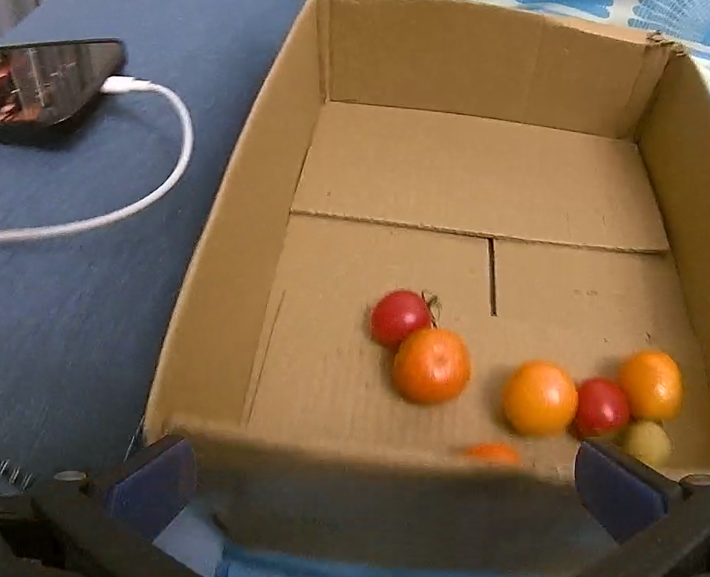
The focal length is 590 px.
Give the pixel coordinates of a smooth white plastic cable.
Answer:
[161,191]

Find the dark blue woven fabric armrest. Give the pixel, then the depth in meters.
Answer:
[13,278], 0.212 meters

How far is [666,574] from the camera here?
0.063 metres

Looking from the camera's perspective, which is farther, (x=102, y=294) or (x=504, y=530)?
(x=102, y=294)

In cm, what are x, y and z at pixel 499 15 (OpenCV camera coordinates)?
(10.2, -19.9, 38.2)

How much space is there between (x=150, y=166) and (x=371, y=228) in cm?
16.3

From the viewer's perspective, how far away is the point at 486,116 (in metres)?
0.450

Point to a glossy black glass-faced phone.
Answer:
(1,89)

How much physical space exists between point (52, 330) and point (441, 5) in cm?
33.4

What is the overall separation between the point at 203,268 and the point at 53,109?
0.110 metres

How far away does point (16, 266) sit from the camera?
0.214 meters

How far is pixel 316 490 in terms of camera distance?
0.665 ft

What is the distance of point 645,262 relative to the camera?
362 mm

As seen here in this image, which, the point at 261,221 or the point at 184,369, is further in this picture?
the point at 261,221

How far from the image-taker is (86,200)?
0.774 ft

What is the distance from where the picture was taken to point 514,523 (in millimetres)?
205

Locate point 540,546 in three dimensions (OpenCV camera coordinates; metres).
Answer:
(0.079, 0.111, 0.225)

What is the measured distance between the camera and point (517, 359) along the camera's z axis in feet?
1.058

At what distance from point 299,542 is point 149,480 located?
16.4cm

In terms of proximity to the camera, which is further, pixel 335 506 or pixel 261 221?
pixel 261 221
